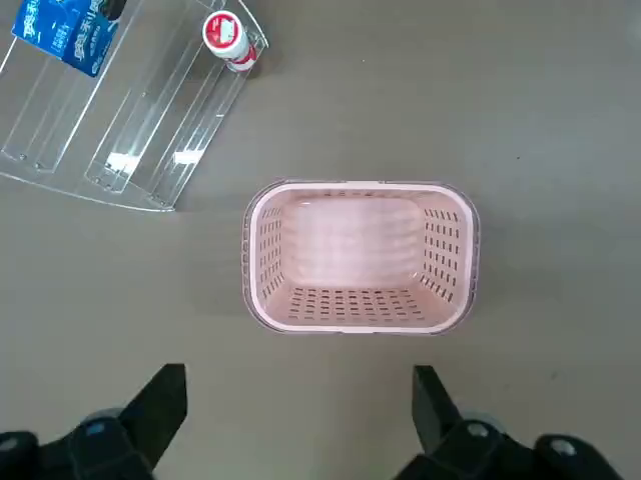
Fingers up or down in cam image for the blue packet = up
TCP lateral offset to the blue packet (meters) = 0.241 left
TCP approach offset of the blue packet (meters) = 0.253
